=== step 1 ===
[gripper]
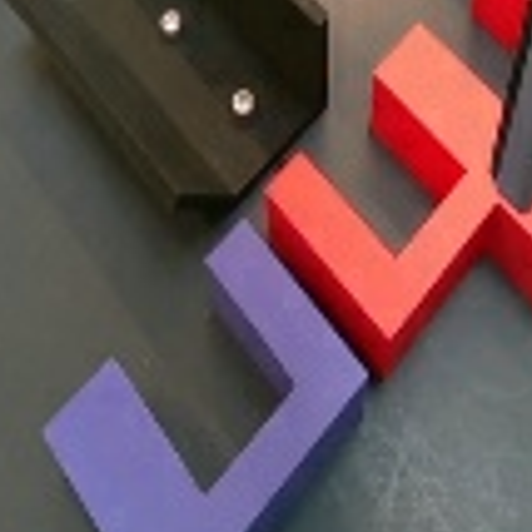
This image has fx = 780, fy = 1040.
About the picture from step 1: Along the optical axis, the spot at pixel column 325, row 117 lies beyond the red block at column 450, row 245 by 60 millimetres.
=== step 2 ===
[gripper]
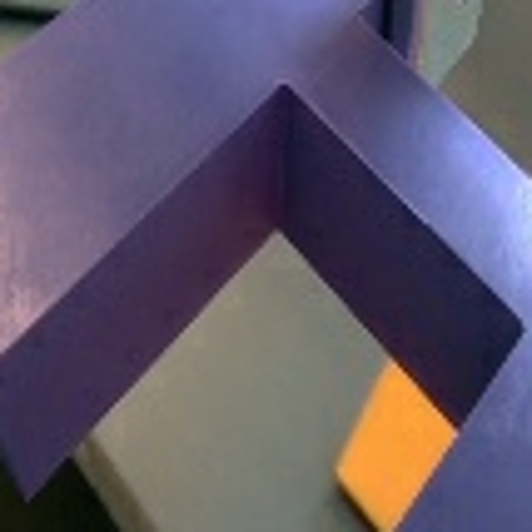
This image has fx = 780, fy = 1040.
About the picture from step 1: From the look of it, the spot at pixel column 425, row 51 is 326 millimetres from the camera.
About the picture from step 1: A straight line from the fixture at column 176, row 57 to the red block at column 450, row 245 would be 147 millimetres long.
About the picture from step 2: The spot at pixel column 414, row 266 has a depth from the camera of 108 millimetres.
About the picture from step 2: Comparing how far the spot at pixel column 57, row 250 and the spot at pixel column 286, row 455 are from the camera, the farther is the spot at pixel column 286, row 455.
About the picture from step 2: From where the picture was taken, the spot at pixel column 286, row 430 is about 277 millimetres away.
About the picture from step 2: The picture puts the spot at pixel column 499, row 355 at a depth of 104 millimetres.
